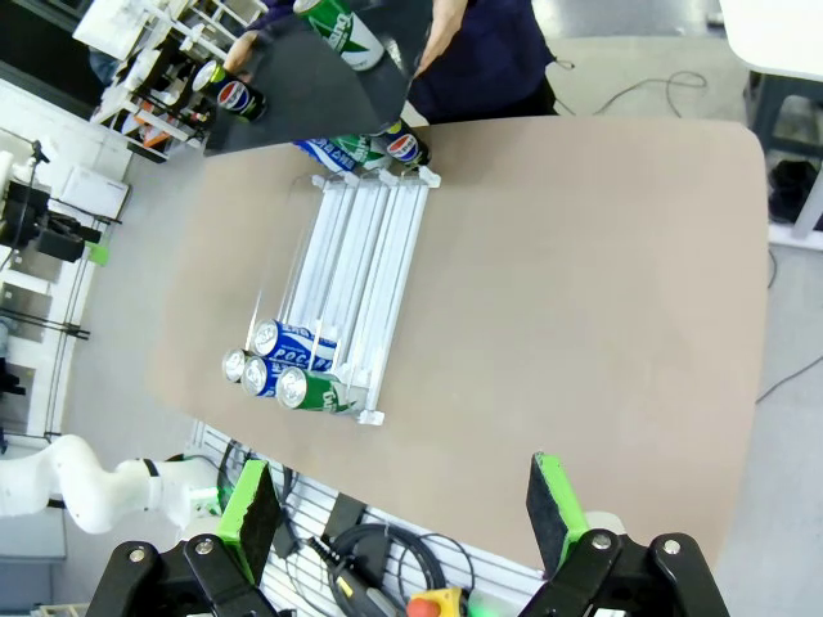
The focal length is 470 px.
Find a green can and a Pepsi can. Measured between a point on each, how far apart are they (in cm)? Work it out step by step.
Green can: at (310, 391), depth ≈ 55.4 cm
Pepsi can: at (278, 341), depth ≈ 59.4 cm
Difference in the image plane ≈ 7.8 cm
Depth difference = 59.4 − 55.4 = 4.0 cm
Distance = √(difference in the image plane² + depth difference²) = √(7.8² + 4.0²) = 8.8 cm
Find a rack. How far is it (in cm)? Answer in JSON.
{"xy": [352, 260], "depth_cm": 73.2}
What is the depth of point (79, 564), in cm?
291.2
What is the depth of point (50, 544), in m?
3.017
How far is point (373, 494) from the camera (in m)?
0.631
